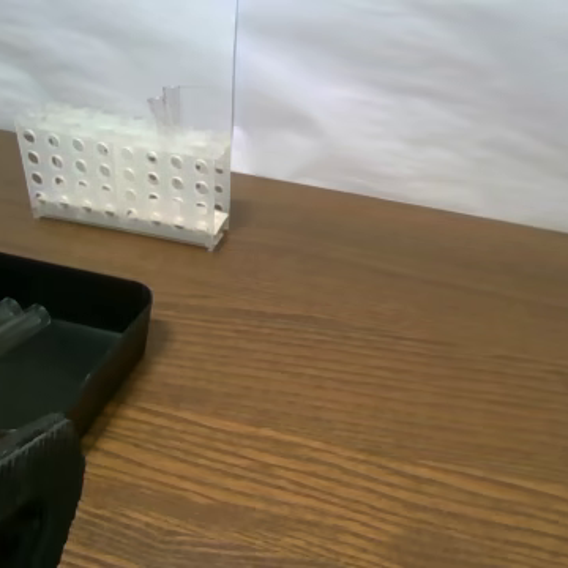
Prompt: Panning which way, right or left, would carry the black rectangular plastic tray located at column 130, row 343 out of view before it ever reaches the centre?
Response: right

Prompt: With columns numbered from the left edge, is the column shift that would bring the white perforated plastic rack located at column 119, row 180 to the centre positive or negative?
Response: positive

